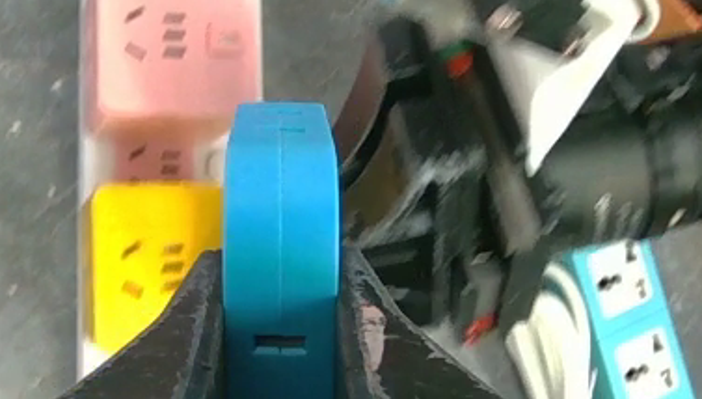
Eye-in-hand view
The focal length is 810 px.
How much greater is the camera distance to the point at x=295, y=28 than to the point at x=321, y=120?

roughly 26.9 centimetres

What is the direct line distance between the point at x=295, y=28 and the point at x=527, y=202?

roughly 23.8 centimetres

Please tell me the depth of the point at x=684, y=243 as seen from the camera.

roughly 49.1 centimetres

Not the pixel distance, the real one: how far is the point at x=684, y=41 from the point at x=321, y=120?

roughly 14.3 centimetres

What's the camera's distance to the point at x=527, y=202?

roughly 19.1 centimetres

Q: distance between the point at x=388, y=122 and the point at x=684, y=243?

roughly 34.6 centimetres

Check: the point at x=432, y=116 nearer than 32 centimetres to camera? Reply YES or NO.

YES

